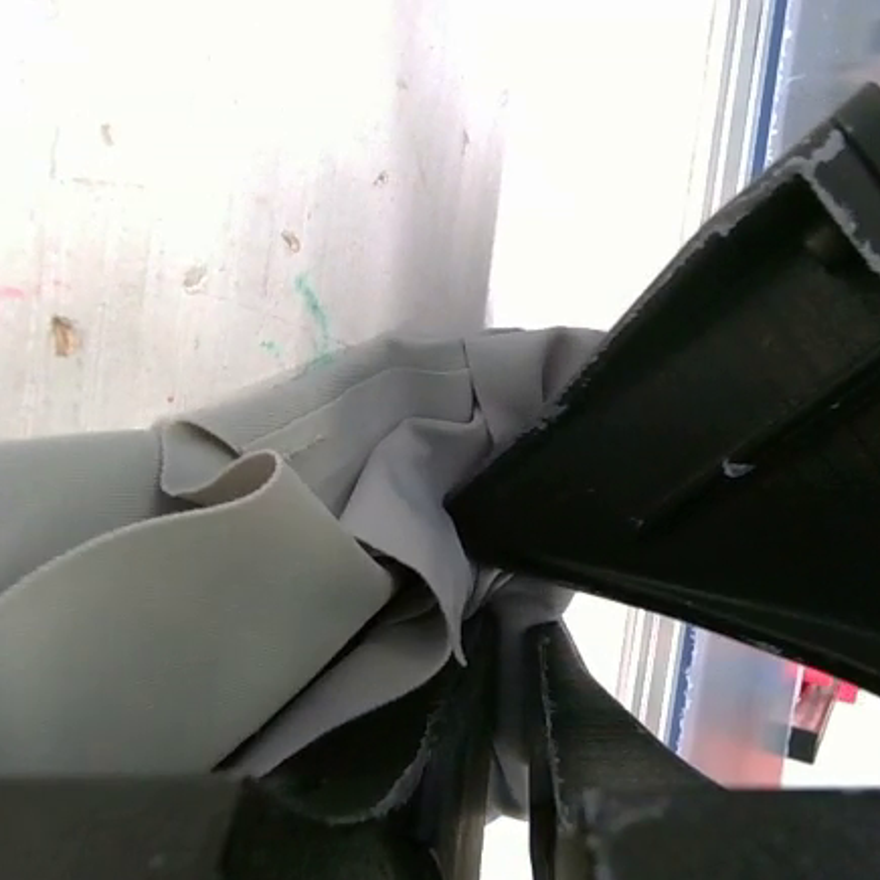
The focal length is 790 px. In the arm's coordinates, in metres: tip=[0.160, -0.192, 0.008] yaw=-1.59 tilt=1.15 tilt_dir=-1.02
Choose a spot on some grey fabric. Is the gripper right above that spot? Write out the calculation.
Grey fabric: pixel (126, 603)
Spot straight below the gripper: (480, 612)
Error right in the picture ≈ -0.073 m
Error up in the picture ≈ 0.036 m
Picture right, in the arm's axes = (cos(yaw), sin(yaw)) = (cos(-1.59), sin(-1.59)) = (-0.019, -1.000)
Picture up, in the arm's axes = (-sin(yaw), cos(yaw)) = (1.000, -0.019)
Move = error right * picture right + error up * picture up = -0.073 * (-0.019, -1.000) + 0.036 * (1.000, -0.019) = (0.037, 0.072) m
Goal = tip + move = (0.160, -0.192) + (0.037, 0.072) = (0.197, -0.120) m
Distance to move = sqrt(0.037^2 + 0.072^2) = 0.081 m
Lined up (within 0.02 m)? 0.081 >= 0.02, so no
